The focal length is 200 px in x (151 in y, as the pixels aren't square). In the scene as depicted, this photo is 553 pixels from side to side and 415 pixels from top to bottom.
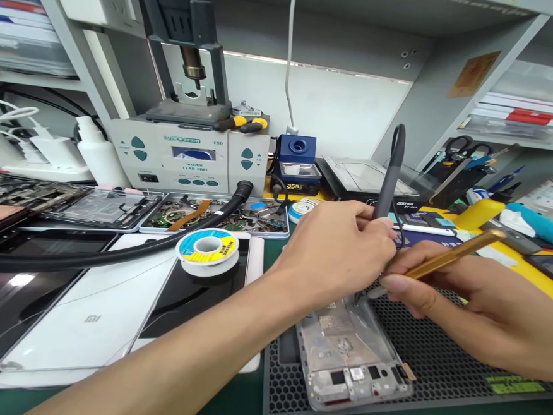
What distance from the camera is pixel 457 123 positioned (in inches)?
12.08

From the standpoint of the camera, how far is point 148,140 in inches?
10.13

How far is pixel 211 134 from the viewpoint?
251 mm

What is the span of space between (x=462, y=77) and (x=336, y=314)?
0.469 m

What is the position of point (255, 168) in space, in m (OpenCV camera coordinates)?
(-0.029, -0.072, 0.284)

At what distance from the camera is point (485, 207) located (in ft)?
1.013

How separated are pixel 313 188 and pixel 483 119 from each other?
0.298 meters

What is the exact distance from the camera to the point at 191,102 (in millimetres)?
279

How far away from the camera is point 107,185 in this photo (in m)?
0.299

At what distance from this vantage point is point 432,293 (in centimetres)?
12.5

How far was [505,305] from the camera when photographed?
10.2cm

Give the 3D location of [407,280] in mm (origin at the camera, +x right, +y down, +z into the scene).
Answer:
(90, 67, 134)

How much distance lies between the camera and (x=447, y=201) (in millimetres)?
392

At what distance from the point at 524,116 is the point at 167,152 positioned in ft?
1.748

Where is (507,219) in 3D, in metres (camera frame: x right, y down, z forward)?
(0.419, 0.028, 0.342)

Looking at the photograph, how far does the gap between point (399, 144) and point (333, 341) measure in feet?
0.771
